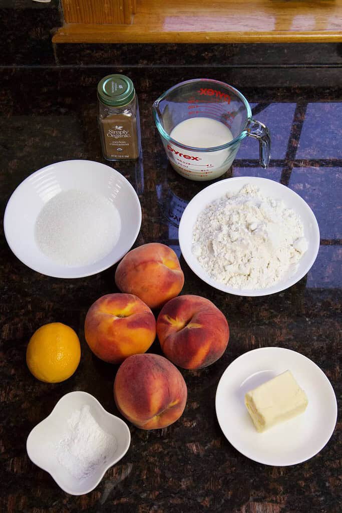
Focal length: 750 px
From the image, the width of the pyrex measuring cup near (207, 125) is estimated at 11.4cm.
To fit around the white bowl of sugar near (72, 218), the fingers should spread 14.9cm.
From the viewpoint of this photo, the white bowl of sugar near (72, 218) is 81.9cm away.
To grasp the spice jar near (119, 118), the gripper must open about 4.4cm.
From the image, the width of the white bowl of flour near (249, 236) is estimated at 14.8cm.
